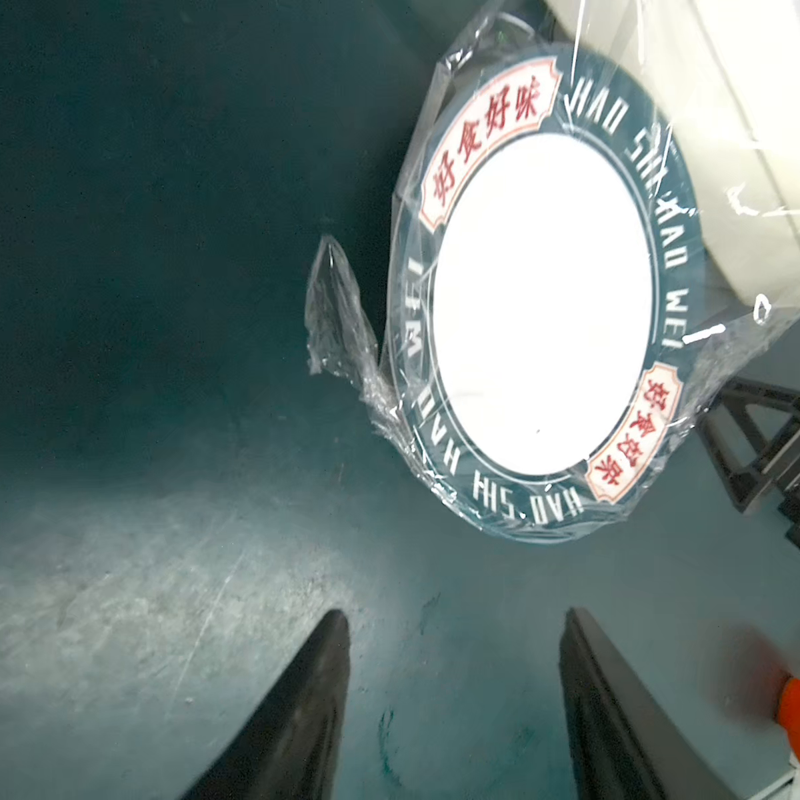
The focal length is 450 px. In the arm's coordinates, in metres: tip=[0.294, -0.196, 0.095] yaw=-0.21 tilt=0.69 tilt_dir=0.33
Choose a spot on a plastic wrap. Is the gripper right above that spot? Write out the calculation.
Plastic wrap: pixel (337, 312)
Spot straight below the gripper: (322, 512)
Error right in the image ≈ 0.008 m
Error up in the image ≈ 0.067 m
Image right, in the arm's axes = (cos(yaw), sin(yaw)) = (cos(-0.21), sin(-0.21)) = (0.978, -0.208)
Image up, in the arm's axes = (-sin(yaw), cos(yaw)) = (0.208, 0.978)
Move = error right × image right + error up × image up = 0.008 × (0.978, -0.208) + 0.067 × (0.208, 0.978) = (0.022, 0.064) m
Target = tip + move = (0.294, -0.196) + (0.022, 0.064) = (0.316, -0.132) m
Distance to move = √(0.022² + 0.064²) = 0.068 m
Lined up (within 0.02 m)? 0.068 ≥ 0.02, so no
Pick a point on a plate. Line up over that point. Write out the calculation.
Plate: pixel (543, 297)
Spot straight below the gripper: (322, 512)
Error right in the image ≈ 0.101 m
Error up in the image ≈ 0.075 m
Image right, in the arm's axes = (cos(yaw), sin(yaw)) = (cos(-0.21), sin(-0.21)) = (0.978, -0.208)
Image up, in the arm's axes = (-sin(yaw), cos(yaw)) = (0.208, 0.978)
Move = error right × image right + error up × image up = 0.101 × (0.978, -0.208) + 0.075 × (0.208, 0.978) = (0.114, 0.052) m
Target = tip + move = (0.294, -0.196) + (0.114, 0.052) = (0.408, -0.144) m
Distance to move = √(0.114² + 0.052²) = 0.125 m
Lined up before the move (within 0.02 m)? 0.125 ≥ 0.02, so no
